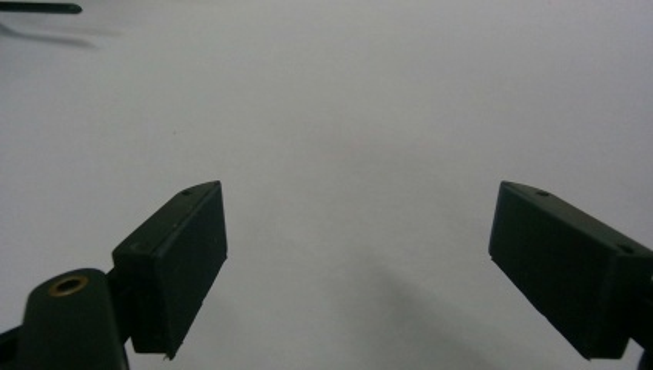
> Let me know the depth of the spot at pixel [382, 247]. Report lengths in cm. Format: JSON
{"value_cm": 15}
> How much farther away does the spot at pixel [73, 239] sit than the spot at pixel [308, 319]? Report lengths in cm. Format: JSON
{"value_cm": 3}
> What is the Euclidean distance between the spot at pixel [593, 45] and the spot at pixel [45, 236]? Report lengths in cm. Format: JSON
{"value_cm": 34}
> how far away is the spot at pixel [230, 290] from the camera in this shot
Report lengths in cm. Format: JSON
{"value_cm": 14}
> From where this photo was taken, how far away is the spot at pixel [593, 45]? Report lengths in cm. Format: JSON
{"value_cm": 22}
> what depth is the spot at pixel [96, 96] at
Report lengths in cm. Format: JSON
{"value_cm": 22}
